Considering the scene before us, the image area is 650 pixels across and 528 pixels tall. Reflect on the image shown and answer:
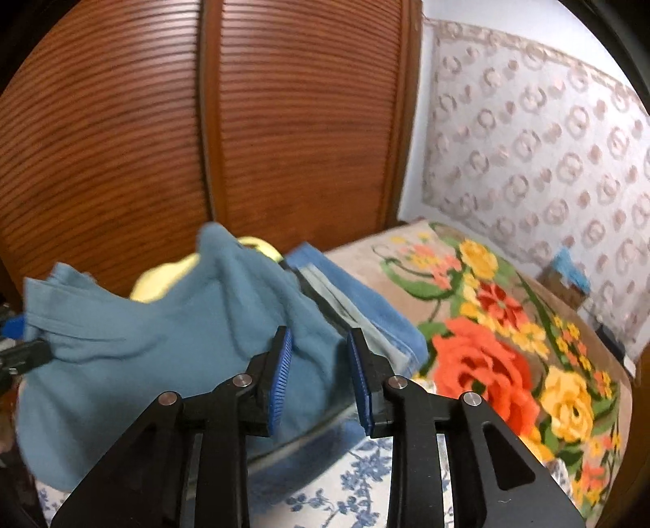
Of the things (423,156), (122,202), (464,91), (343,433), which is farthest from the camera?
(423,156)

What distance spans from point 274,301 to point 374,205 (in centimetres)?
95.4

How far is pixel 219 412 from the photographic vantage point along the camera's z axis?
63 mm

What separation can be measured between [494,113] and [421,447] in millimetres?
1861

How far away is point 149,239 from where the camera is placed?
55.5 centimetres

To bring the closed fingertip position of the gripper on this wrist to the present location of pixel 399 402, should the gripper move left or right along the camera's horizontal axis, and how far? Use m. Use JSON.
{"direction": "right", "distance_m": 0.025}

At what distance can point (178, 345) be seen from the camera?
12.9 centimetres

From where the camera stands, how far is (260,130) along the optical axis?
562 millimetres

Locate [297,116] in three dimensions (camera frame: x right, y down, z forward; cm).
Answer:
(-5.8, -42.1, 59.8)

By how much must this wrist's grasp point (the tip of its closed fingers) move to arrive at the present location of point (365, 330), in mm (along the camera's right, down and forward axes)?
(27, 1, 17)

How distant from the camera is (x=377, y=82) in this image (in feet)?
2.207

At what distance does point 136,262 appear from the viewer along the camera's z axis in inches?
21.93

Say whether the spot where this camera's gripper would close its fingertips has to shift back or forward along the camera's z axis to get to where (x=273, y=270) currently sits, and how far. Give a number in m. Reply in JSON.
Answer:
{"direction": "forward", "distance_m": 0.022}

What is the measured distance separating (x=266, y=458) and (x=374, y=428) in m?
0.071

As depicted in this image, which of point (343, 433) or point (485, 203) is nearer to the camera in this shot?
point (343, 433)

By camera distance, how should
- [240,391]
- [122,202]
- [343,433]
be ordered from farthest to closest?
1. [122,202]
2. [343,433]
3. [240,391]

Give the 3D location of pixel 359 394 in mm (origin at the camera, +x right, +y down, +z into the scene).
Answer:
(15, 44, 80)

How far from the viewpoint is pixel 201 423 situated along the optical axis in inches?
2.43

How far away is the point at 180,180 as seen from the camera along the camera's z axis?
0.539 meters

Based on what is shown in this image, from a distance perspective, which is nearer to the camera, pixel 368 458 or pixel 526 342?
pixel 368 458

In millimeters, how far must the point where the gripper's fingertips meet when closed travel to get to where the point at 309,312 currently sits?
16

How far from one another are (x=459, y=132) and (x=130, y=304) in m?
1.937

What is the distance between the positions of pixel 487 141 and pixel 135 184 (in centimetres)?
186.6

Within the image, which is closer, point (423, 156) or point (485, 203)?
point (485, 203)

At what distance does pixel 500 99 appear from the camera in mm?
997

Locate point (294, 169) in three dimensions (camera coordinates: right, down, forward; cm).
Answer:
(-7.0, -29.2, 69.1)

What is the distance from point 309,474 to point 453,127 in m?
1.963
